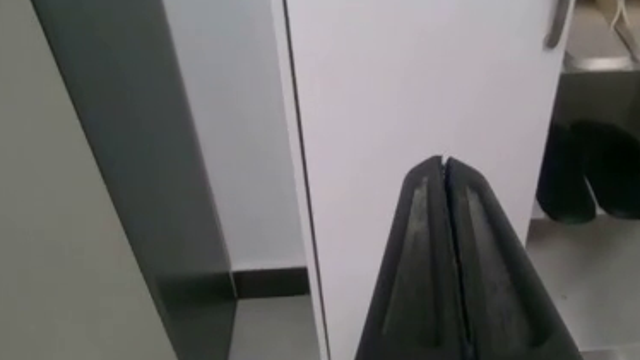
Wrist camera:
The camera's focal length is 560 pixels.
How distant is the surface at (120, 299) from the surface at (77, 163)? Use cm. 17.0 centimetres.
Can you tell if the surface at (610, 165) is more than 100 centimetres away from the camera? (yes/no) No.
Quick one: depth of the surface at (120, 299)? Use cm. 60.1 centimetres.
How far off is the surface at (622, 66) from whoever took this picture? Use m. 0.484 metres.
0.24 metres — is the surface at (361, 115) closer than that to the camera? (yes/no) No.
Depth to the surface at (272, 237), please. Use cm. 87.4 centimetres.
